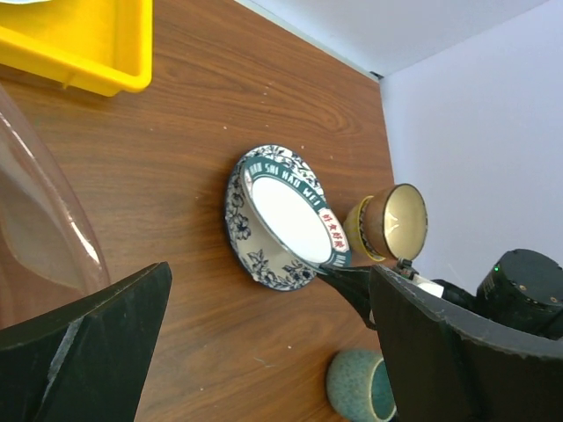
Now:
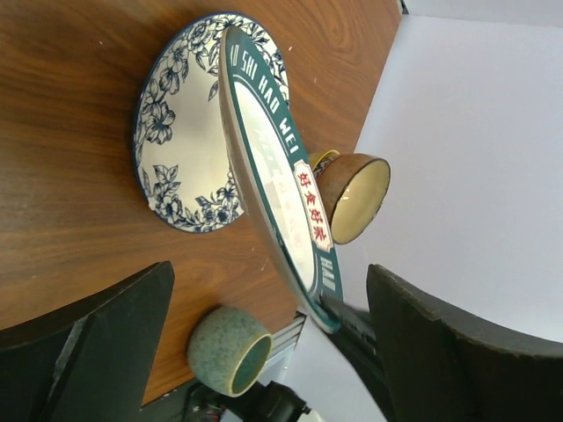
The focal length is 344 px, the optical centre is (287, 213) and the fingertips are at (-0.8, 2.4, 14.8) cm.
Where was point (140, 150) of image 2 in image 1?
[236, 246]
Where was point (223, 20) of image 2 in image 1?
[252, 153]
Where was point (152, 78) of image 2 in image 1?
[227, 202]
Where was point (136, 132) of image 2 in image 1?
[230, 235]
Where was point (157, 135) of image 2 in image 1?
[242, 234]
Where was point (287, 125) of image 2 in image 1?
[309, 191]
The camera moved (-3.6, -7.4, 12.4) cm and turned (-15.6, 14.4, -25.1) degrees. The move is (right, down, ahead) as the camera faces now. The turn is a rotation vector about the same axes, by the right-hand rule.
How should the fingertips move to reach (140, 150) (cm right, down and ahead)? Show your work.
Same point in image 1: (236, 246)
Lens distortion: small
Corrected for the turn = (236, 246) rotated by (15.6, -14.4, 25.1) degrees = (154, 105)
Disparity in y = 105 - 150 = -45 px
Pixels from centre = 105 - 213 = -108 px
Depth = (focal length * move down - pixels from centre * move ahead) / disparity = (344 * (-7.4) - (-108) * 12.4) / (-45) = (-2545.6 - (-1339.2)) / (-45) = -1206.4 / (-45) = 26.8 cm
Right of the camera = (x - centre x) * depth / focal length = (140 - 287) * 26.8 / 344 = -11.5 cm
Down from the camera = (y - centre y) * depth / focal length = (150 - 213) * 26.8 / 344 = -4.9 cm
Offset = (right, down, depth) - fingertips = (-11.5, -4.9, 26.8) - (-0.8, 2.4, 14.8) = (-10.7, -7.3, 12.0) cm
Between the fingers? no
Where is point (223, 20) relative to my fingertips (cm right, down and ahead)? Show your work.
Same point in image 1: (252, 153)
Lens distortion: small, but there's too little parallax to triangulate reliably
Depth by eye: about 29.1 cm
Right of the camera: about -5.5 cm
Down from the camera: about -16.5 cm
Offset = (right, down, depth) - fingertips = (-5.5, -16.5, 29.1) - (-0.8, 2.4, 14.8) = (-4.7, -18.9, 14.3) cm
Between the fingers? no
